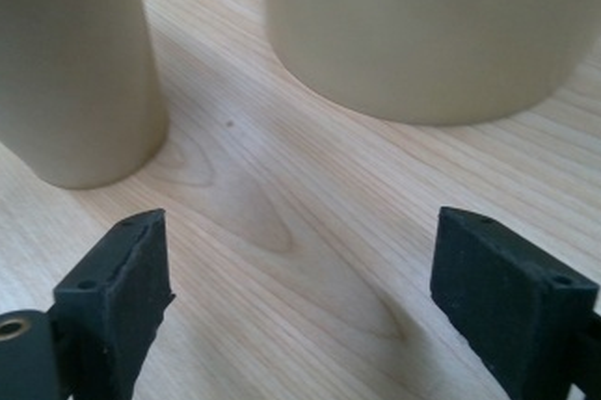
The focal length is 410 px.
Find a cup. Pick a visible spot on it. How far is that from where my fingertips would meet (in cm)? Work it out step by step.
Where the fingertips would meet: at (297, 228), depth ≈ 11.2 cm
Cup: at (441, 53), depth ≈ 12.4 cm
Forward = object depth - fingertip depth = 12.4 - 11.2 = 1.2 cm
Right of the fingertips ≈ 4.6 cm
Down from the fingertips ≈ -5.3 cm
Distance = sqrt(forward^2 + right^2 + down^2) = sqrt(1.2^2 + 4.6^2 + (-5.3)^2) = 7.1 cm
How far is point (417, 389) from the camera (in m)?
0.103
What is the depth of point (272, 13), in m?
0.162
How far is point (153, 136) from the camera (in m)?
0.142
